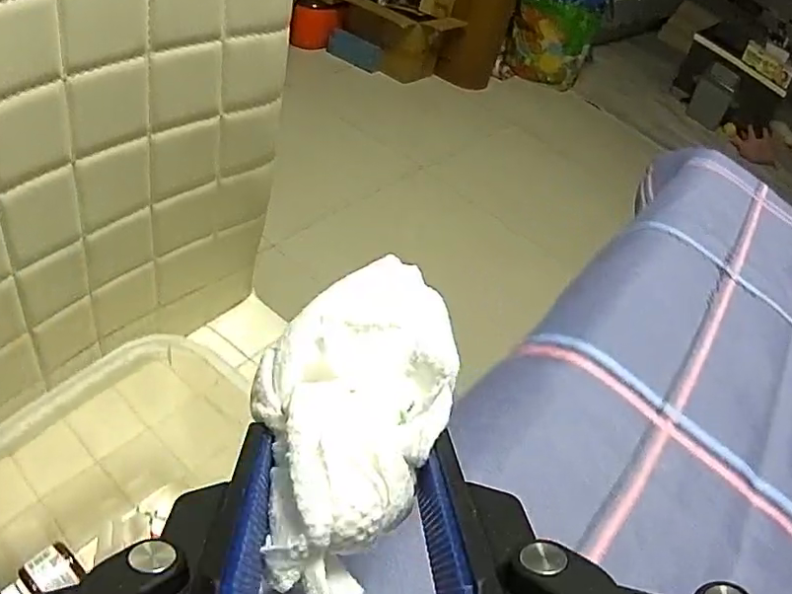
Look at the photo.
<question>To end up at the crumpled white tissue ball, should the purple checked cloth at (791, 458) be nudged left or right?</question>
<answer>Left.</answer>
<question>to bring the crumpled white tissue ball to the purple checked cloth at (791, 458), closer to camera or farther from camera?</question>
<answer>Farther.</answer>
<question>Is the crumpled white tissue ball too wide for a 5 centimetres grip? Yes or no?</question>
<answer>No.</answer>
